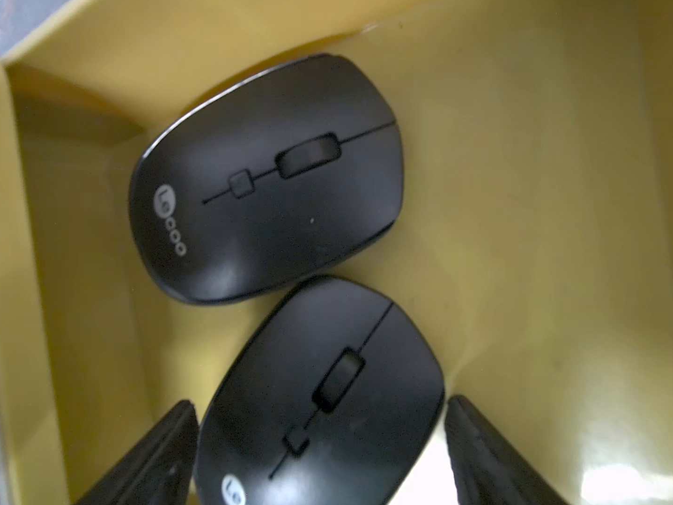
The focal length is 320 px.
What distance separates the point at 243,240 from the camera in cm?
9.3

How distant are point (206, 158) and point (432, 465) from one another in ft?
0.377

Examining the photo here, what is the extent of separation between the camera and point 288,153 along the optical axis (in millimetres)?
89

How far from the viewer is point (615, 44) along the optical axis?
7.9 centimetres

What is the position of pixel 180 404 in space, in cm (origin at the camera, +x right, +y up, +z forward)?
(-4.5, -4.0, 8.9)

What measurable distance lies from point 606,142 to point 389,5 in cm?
6.7

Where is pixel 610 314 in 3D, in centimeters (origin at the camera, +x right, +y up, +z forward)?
(6.9, -1.4, 8.6)

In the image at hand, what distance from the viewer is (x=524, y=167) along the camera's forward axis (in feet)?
0.291

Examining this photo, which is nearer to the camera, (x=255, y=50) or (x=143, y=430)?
(x=255, y=50)

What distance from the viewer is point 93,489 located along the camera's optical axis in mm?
63

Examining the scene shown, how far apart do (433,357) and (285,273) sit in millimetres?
46

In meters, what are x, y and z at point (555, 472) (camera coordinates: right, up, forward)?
(0.060, -0.057, 0.094)

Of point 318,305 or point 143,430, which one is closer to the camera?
point 318,305

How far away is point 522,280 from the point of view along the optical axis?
9.2 centimetres

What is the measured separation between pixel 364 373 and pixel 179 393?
101 millimetres

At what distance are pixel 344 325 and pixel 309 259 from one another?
0.020 m

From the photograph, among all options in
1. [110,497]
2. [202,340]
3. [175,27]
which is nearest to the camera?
[110,497]

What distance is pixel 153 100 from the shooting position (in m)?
0.113

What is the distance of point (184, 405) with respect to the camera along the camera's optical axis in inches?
3.54

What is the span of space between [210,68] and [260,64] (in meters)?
0.017

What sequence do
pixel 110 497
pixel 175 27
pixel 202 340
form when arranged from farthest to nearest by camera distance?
pixel 202 340, pixel 175 27, pixel 110 497

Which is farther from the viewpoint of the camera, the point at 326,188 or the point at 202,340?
the point at 202,340

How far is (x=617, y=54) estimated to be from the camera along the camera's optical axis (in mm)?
79
